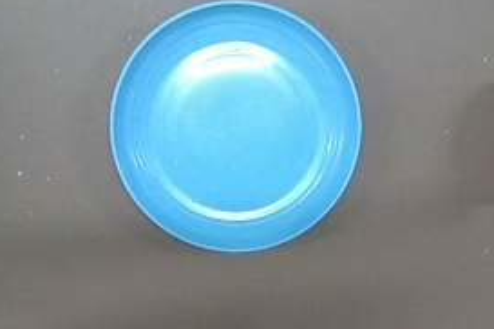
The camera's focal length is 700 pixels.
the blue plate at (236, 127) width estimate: 19.9cm
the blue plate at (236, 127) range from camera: 57.2cm
